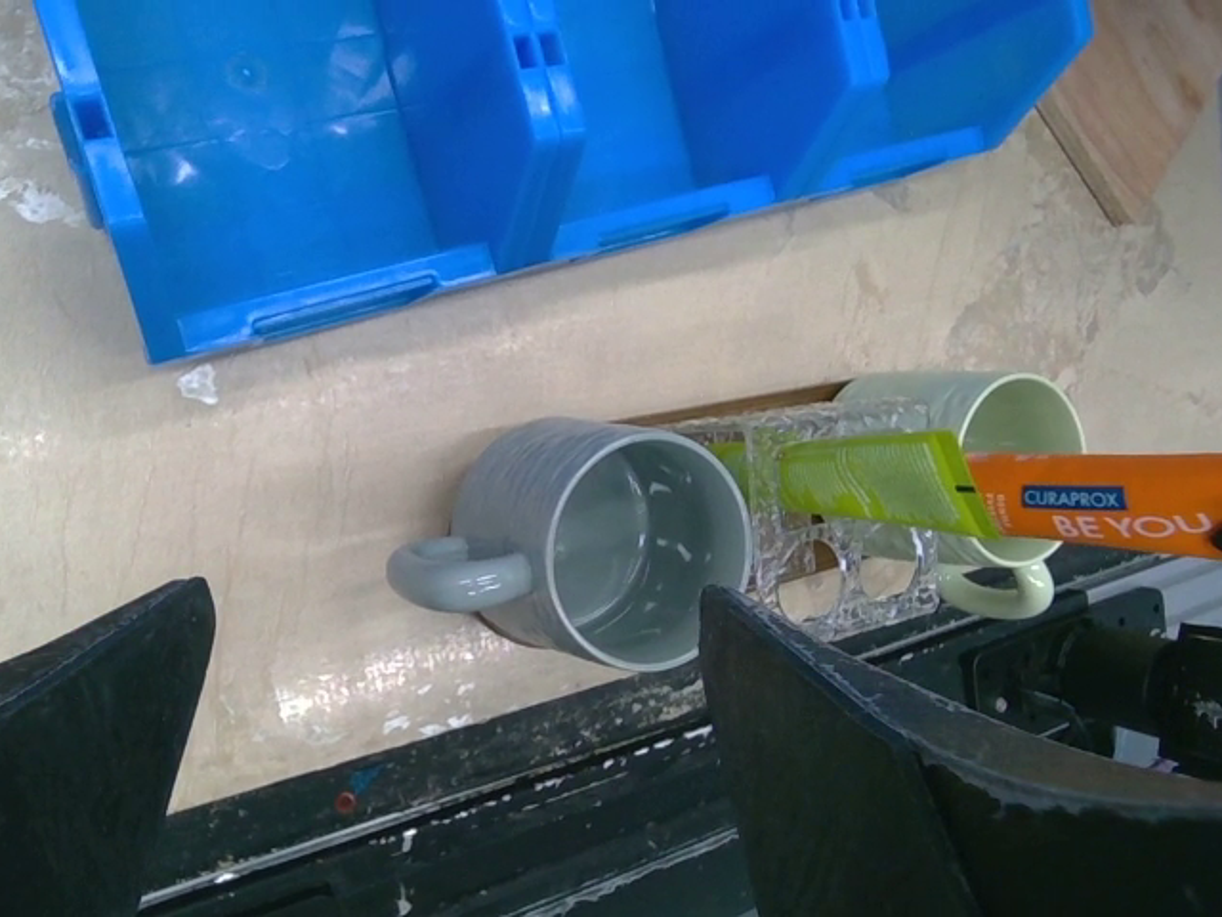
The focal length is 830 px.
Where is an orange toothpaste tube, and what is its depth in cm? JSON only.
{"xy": [1116, 501], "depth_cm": 25.0}
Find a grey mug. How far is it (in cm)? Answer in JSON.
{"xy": [598, 526], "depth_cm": 38.3}
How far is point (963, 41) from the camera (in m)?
0.441
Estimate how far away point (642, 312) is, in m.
0.434
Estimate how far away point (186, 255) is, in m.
0.345
